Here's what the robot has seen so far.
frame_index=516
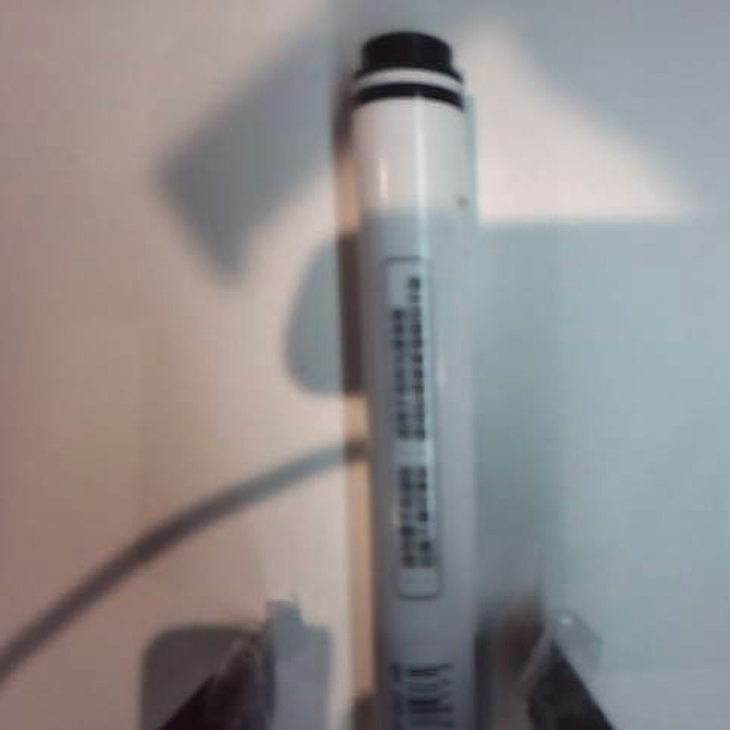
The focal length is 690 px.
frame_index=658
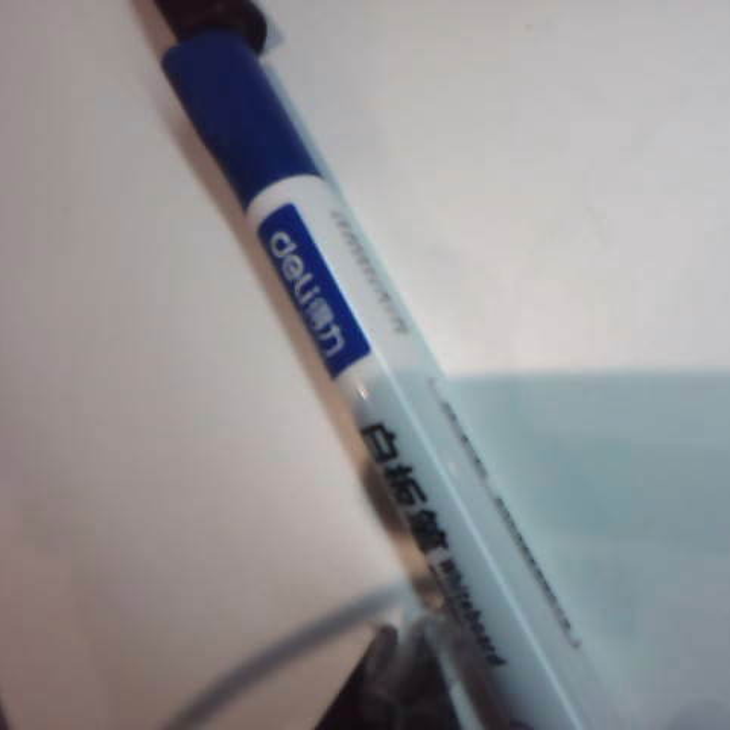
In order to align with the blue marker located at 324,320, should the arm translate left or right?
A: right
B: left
B
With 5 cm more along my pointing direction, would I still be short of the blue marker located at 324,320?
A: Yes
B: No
B
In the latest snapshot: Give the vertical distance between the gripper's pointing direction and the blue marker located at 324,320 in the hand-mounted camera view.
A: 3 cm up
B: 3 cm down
A
